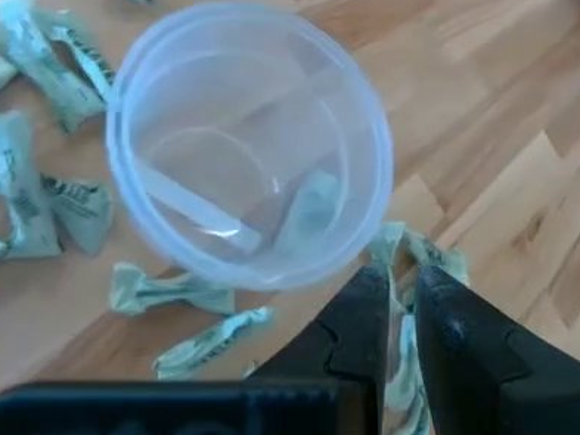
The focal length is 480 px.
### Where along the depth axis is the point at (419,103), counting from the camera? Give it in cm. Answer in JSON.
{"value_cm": 32.3}

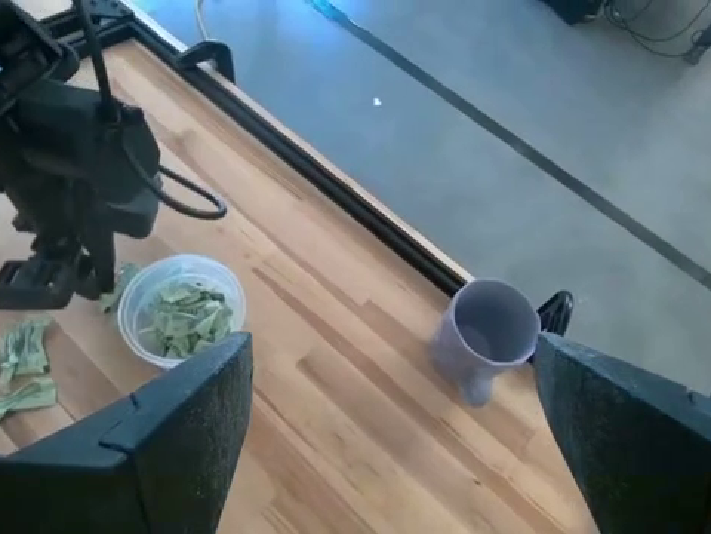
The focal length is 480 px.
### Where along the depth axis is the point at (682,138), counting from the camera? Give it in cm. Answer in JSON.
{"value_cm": 213.8}

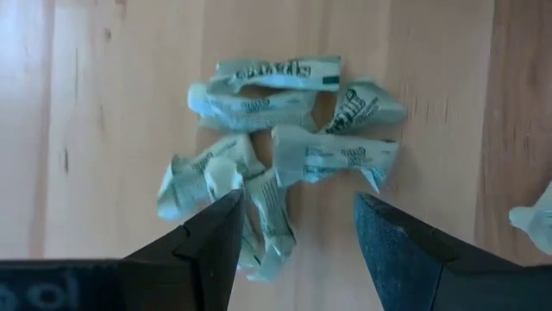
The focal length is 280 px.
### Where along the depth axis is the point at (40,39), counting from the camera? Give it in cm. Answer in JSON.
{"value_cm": 15.5}

